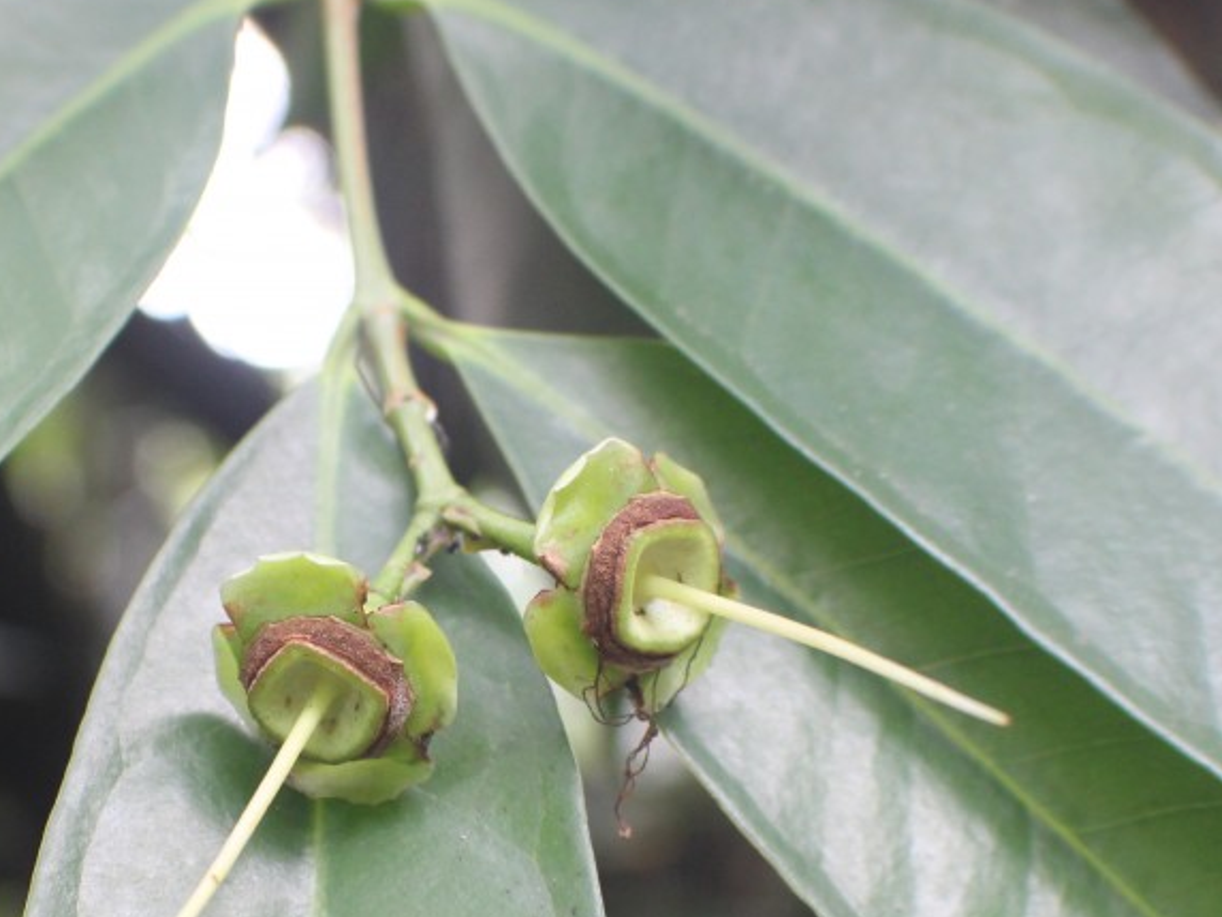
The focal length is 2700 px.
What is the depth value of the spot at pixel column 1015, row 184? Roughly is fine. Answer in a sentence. From the lens, the spot at pixel column 1015, row 184 is about 23 cm away.
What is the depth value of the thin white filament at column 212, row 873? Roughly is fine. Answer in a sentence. From the lens, the thin white filament at column 212, row 873 is about 18 cm away.
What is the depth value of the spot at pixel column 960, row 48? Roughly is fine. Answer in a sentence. From the lens, the spot at pixel column 960, row 48 is about 24 cm away.
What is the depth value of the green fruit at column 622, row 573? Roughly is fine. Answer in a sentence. From the lens, the green fruit at column 622, row 573 is about 19 cm away.
